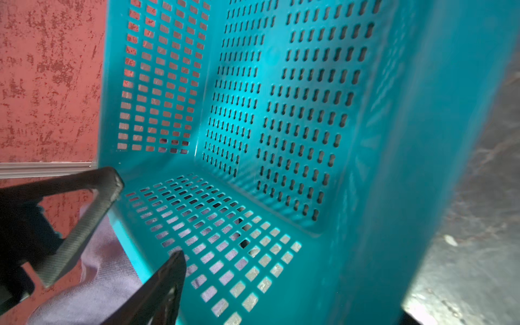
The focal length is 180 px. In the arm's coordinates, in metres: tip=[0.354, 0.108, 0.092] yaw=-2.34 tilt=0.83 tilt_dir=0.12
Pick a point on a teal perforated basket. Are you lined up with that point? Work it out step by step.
Teal perforated basket: at (293, 119)
Where the gripper would land if it went straight down: (319, 224)
Gap right in the picture: about -0.023 m
Gap up in the picture: about 0.089 m
Picture right, in the arm's axes = (cos(yaw), sin(yaw)) = (cos(-2.34), sin(-2.34)) = (-0.696, -0.718)
Picture up, in the arm's axes = (-sin(yaw), cos(yaw)) = (0.718, -0.696)
Move = gap right * picture right + gap up * picture up = -0.023 * (-0.696, -0.718) + 0.089 * (0.718, -0.696) = (0.080, -0.045) m
New position = tip + move = (0.354, 0.108) + (0.080, -0.045) = (0.434, 0.063) m
Length of the move = sqrt(0.080^2 + (-0.045)^2) = 0.092 m
Lined up (within 0.02 m)? 0.092 >= 0.02, so no
